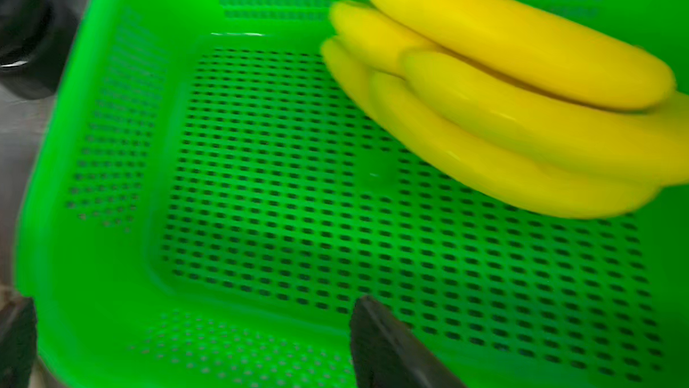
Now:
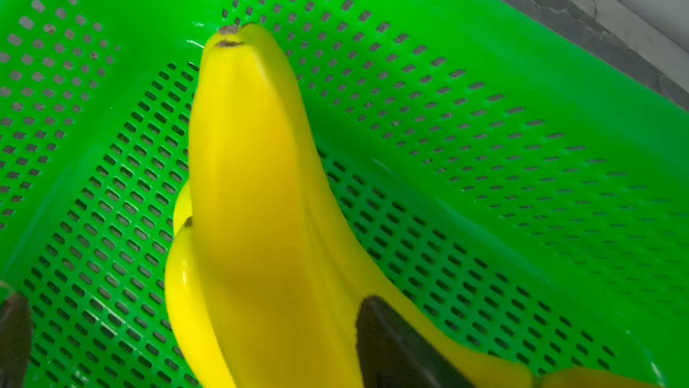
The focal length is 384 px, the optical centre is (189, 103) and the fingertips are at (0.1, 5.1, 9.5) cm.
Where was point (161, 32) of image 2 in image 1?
[189, 37]
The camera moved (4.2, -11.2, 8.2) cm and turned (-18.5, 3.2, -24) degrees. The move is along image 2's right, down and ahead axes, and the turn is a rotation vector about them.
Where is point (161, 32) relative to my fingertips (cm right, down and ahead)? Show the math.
Same point in image 1: (189, 37)
Lens distortion: small
Corrected for the turn = (189, 37) rotated by (18.5, -3.2, 24) degrees = (225, -97)
Disparity in y = -97 - 32 = -129 px
Pixels from centre = -97 - 103 = -200 px
Depth = (focal length × move down - pixels from centre × move ahead) / disparity = (384 × (-11.2) - (-200) × 8.2) / (-129) = (-4300.8 - (-1640)) / (-129) = -2660.8 / (-129) = 20.6 cm
Right of the camera ≈ -1.5 cm
Down from the camera ≈ -3.6 cm
Offset = (right, down, depth) - fingertips = (-1.5, -3.6, 20.6) - (0.1, 5.1, 9.5) = (-1.6, -8.7, 11.1) cm
Would closing now pinch that exact spot? no
